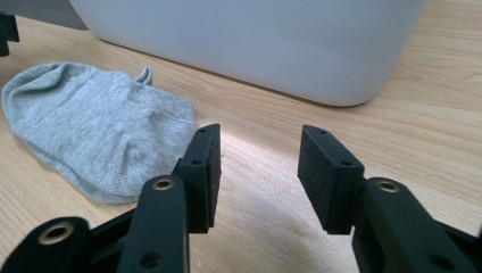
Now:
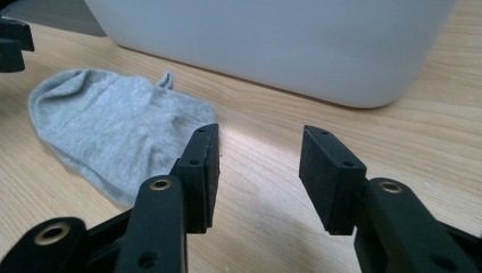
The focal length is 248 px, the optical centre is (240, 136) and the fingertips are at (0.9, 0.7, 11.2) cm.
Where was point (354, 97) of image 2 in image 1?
[332, 95]
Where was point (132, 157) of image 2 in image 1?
[107, 153]
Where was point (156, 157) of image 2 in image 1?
[131, 152]
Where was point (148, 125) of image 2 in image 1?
[125, 121]
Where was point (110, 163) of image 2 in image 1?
[85, 158]
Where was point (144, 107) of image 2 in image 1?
[122, 102]
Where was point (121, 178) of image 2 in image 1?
[95, 173]
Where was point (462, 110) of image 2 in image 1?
[432, 110]
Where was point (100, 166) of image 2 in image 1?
[75, 162]
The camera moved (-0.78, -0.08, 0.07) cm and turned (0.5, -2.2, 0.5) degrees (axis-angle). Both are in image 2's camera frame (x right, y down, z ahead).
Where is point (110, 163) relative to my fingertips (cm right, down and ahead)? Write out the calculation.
Same point in image 1: (85, 158)
Lens distortion: small
With the camera's turn undone = (85, 158) rotated by (-0.5, 2.2, -0.5) degrees = (98, 161)
Parallax in x = 98 − 110 = -12 px
Pixels from centre = 98 − 240 = -142 px
Depth = (focal length × move right − pixels from centre × move ahead) ÷ parallax = (248 × (-0.78) − (-142) × 0.07) ÷ (-12) = (-193.44 − (-9.94)) ÷ (-12) = -183.5 ÷ (-12) = 15.3 cm
Right of the camera = (x − centre x) × depth ÷ focal length = (110 − 240) × 15.3 ÷ 248 = -8.0 cm
Down from the camera = (y − centre y) × depth ÷ focal length = (163 − 136) × 15.3 ÷ 248 = 1.7 cm
From the fingertips = (right, down, depth) − fingertips = (-8.0, 1.7, 15.3) − (0.9, 0.7, 11.2) = (-8.9, 1.0, 4.1) cm
Between the fingers? no
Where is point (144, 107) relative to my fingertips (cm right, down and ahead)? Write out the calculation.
Same point in image 1: (122, 102)
Lens distortion: small
With the camera's turn undone = (122, 102) rotated by (-0.5, 2.2, -0.5) degrees = (133, 106)
Parallax in x = 133 − 144 = -11 px
Pixels from centre = 133 − 240 = -107 px
Depth = (focal length × move right − pixels from centre × move ahead) ÷ parallax = (248 × (-0.78) − (-107) × 0.07) ÷ (-11) = (-193.44 − (-7.49)) ÷ (-11) = -185.95 ÷ (-11) = 16.9 cm
Right of the camera = (x − centre x) × depth ÷ focal length = (144 − 240) × 16.9 ÷ 248 = -6.5 cm
Down from the camera = (y − centre y) × depth ÷ focal length = (107 − 136) × 16.9 ÷ 248 = -2.0 cm
From the fingertips = (right, down, depth) − fingertips = (-6.5, -2.0, 16.9) − (0.9, 0.7, 11.2) = (-7.4, -2.7, 5.7) cm
Between the fingers? no
